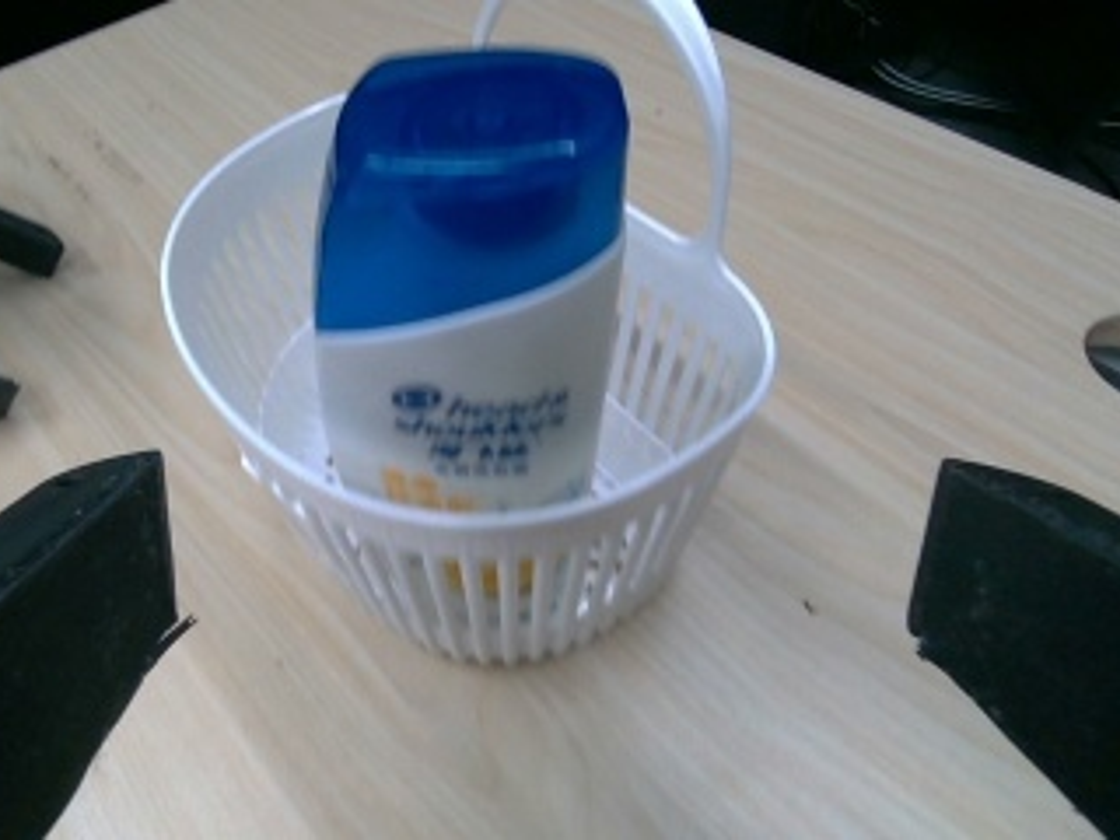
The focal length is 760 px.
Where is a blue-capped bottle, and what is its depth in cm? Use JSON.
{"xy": [474, 201], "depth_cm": 13.0}
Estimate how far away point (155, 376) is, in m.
0.306
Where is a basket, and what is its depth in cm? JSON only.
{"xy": [509, 586], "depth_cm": 18.1}
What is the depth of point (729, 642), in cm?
22.9
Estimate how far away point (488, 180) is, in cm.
12.9
